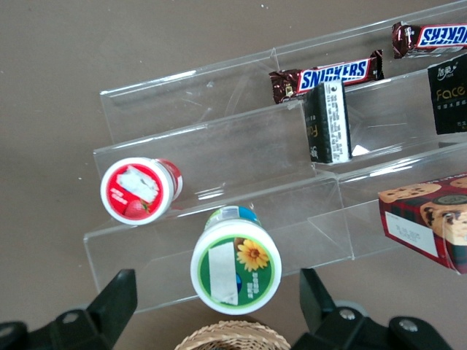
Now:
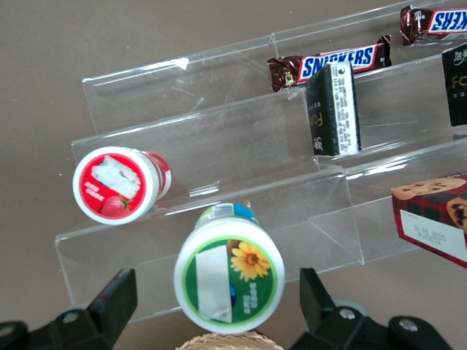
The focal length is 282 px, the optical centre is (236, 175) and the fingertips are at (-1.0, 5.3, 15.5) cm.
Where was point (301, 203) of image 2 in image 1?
[298, 206]
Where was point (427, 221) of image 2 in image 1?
[406, 221]
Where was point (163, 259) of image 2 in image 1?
[177, 255]
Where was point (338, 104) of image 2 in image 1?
[331, 118]
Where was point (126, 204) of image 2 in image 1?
[146, 207]
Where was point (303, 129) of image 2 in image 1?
[302, 137]
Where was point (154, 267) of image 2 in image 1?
[170, 261]
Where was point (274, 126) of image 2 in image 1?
[275, 135]
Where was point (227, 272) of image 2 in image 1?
[234, 264]
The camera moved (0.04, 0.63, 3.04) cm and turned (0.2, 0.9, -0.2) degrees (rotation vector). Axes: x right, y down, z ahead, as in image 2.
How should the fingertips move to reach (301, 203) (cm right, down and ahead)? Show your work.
Match in image 1: (298, 206)
Lens distortion: small
Without the rotation = (298, 206) rotated by (-0.2, -0.9, 0.2) degrees = (293, 207)
Disparity in x = 293 − 301 = -8 px, too small to triangulate
Estimated depth ≈ 21.8 cm
Right of the camera = (x − centre x) × depth ÷ focal length = (301 − 236) × 21.8 ÷ 282 = 5.0 cm
Down from the camera = (y − centre y) × depth ÷ focal length = (203 − 175) × 21.8 ÷ 282 = 2.2 cm
Offset = (right, down, depth) − fingertips = (5.0, 2.2, 21.8) − (-1.0, 5.3, 15.5) = (6.0, -3.1, 6.3) cm
Would closing now pinch that exact spot? no
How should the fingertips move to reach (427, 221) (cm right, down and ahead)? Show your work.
Match in image 1: (406, 221)
Lens distortion: small
Without the rotation = (406, 221) rotated by (-0.2, -0.9, 0.2) degrees = (400, 222)
Disparity in x = 400 − 427 = -27 px
Pixels from centre = 400 − 236 = 164 px
Depth = (focal length × move right − pixels from centre × move ahead) ÷ disparity = (282 × 0.04 − 164 × 3.04) ÷ (-27) = (11.28 − 498.56) ÷ (-27) = -487.28 ÷ (-27) = 18.0 cm
Right of the camera = (x − centre x) × depth ÷ focal length = (427 − 236) × 18.0 ÷ 282 = 12.2 cm
Down from the camera = (y − centre y) × depth ÷ focal length = (221 − 175) × 18.0 ÷ 282 = 2.9 cm
Offset = (right, down, depth) − fingertips = (12.2, 2.9, 18.0) − (-1.0, 5.3, 15.5) = (13.2, -2.4, 2.5) cm
Would closing now pinch that exact spot? no
